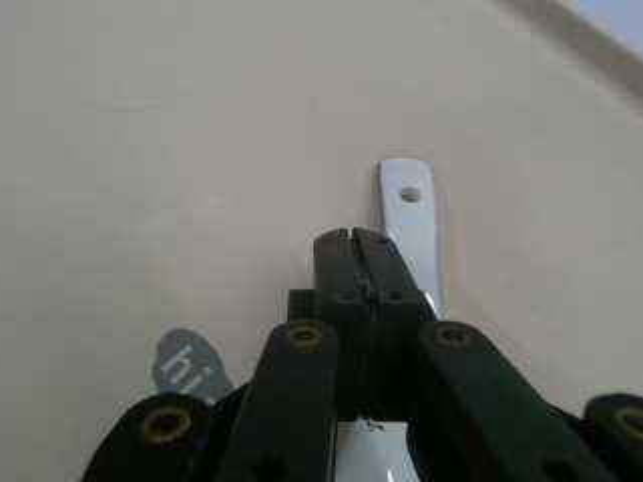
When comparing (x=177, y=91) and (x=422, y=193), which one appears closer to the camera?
(x=422, y=193)

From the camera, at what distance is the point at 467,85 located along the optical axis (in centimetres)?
16.3

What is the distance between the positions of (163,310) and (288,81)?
9.6 cm

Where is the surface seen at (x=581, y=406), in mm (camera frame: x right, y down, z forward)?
(69, 44, 116)

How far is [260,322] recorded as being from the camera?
0.126m

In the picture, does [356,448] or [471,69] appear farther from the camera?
[471,69]

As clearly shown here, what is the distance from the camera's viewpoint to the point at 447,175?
0.147m

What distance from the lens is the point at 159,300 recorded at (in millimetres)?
129

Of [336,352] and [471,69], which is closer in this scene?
[336,352]

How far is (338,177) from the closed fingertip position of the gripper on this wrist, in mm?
44

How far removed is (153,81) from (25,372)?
111 mm

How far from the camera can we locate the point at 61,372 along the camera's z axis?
12.0 cm

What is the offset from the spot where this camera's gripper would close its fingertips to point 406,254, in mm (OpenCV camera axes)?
(16, -3, 3)

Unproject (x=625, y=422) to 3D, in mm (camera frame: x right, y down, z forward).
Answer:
(38, 22, 54)

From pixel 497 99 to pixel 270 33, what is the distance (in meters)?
0.093

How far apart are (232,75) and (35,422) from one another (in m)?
0.132

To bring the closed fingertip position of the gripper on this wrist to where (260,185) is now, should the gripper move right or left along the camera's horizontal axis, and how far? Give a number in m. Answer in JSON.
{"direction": "left", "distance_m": 0.027}

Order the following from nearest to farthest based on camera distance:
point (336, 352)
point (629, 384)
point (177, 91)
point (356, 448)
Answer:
point (336, 352)
point (356, 448)
point (629, 384)
point (177, 91)

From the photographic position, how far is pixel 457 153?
0.150 meters

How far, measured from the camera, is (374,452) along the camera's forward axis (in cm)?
9.1

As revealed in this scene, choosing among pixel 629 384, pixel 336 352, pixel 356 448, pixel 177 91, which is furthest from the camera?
pixel 177 91

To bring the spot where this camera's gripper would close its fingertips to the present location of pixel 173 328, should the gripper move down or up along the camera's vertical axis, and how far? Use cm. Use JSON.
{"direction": "down", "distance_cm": 1.9}

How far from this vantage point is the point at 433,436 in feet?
0.216

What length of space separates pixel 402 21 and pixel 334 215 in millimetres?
95

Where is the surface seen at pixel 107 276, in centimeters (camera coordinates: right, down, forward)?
(-6.6, 1.1, 13.3)

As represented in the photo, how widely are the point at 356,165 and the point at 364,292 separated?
0.252 ft

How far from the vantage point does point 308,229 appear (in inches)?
5.47
